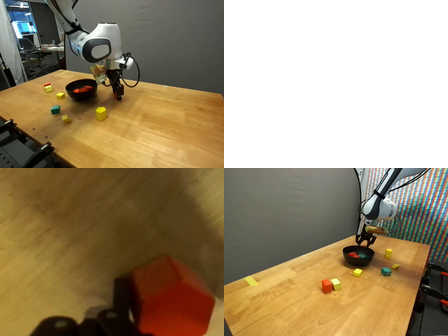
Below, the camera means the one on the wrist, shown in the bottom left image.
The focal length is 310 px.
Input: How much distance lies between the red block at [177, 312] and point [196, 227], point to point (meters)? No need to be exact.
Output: About 0.04 meters
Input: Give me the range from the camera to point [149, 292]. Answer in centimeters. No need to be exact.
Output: About 13 centimeters
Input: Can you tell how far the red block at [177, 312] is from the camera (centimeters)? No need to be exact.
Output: About 14 centimeters
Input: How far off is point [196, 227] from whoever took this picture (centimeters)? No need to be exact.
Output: About 15 centimeters
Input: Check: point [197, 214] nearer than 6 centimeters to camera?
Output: No
